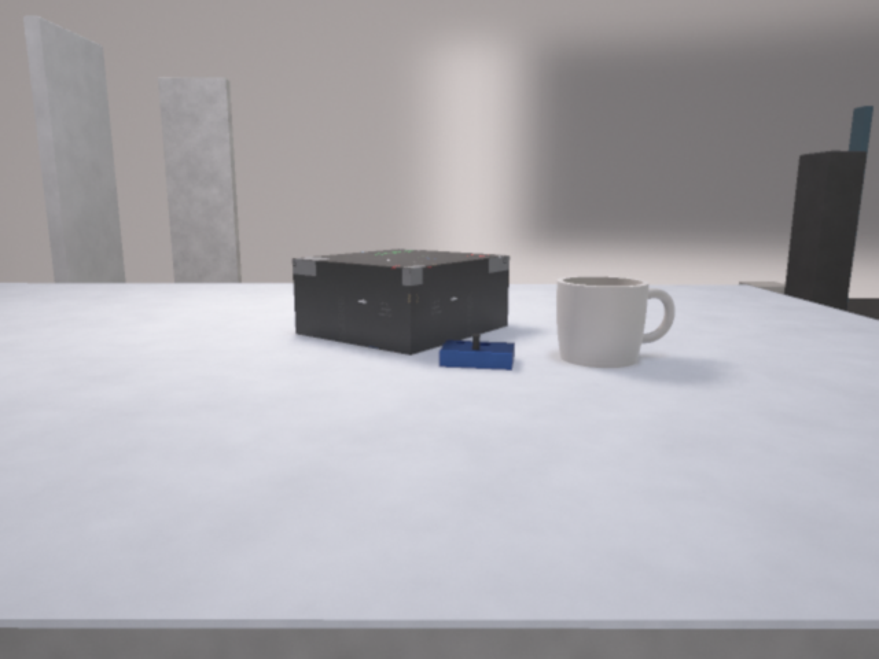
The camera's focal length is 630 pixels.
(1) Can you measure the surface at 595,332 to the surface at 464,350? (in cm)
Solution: 11.7 centimetres
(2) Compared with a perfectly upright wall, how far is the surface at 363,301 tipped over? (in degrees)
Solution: 0°
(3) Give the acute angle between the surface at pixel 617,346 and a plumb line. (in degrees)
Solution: 8°
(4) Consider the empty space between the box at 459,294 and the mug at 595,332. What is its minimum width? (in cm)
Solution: 10.7 centimetres
